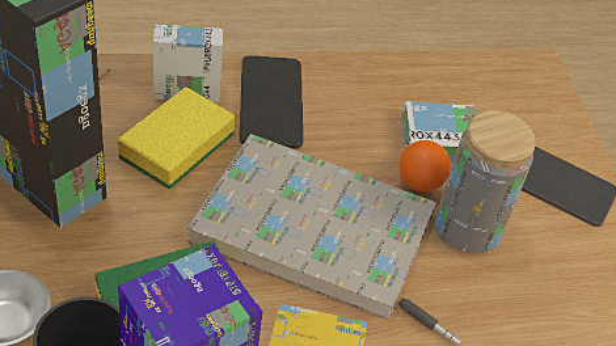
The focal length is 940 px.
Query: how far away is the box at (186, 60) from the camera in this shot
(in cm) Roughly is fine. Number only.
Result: 104
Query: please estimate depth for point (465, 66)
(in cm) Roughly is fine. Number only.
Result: 118
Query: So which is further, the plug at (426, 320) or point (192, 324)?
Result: plug at (426, 320)
